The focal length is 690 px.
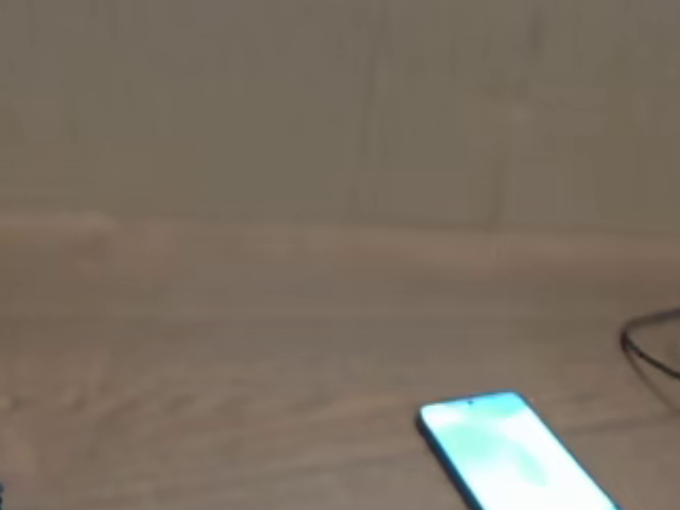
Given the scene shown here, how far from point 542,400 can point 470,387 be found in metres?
0.049

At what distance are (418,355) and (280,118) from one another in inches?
9.96

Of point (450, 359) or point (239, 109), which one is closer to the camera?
point (450, 359)

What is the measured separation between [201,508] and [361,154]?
379 mm

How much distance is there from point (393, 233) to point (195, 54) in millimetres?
242

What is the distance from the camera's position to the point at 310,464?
0.383 m

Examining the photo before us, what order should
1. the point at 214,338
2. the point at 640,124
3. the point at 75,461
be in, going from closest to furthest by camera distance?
1. the point at 75,461
2. the point at 214,338
3. the point at 640,124

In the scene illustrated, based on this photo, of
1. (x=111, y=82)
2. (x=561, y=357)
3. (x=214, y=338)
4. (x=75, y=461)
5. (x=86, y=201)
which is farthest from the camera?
(x=86, y=201)

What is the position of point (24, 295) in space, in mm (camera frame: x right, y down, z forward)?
(-225, 29, 490)

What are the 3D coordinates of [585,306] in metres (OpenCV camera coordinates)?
(0.205, 0.043, 0.581)

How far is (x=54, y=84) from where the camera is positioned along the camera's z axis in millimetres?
566

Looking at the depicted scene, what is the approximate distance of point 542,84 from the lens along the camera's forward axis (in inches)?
25.26

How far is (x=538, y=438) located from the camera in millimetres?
413

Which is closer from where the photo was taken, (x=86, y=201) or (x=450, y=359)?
(x=450, y=359)

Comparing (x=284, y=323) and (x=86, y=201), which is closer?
(x=284, y=323)

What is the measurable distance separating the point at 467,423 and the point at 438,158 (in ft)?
1.009

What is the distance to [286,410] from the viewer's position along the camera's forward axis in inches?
16.51

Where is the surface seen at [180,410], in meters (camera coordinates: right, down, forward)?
(-0.094, 0.091, 0.407)

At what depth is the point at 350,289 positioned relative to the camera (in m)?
0.557

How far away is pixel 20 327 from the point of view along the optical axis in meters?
0.457

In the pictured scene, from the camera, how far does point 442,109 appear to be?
2.084 feet

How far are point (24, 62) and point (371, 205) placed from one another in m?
0.326

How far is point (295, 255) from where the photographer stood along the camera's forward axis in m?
0.598
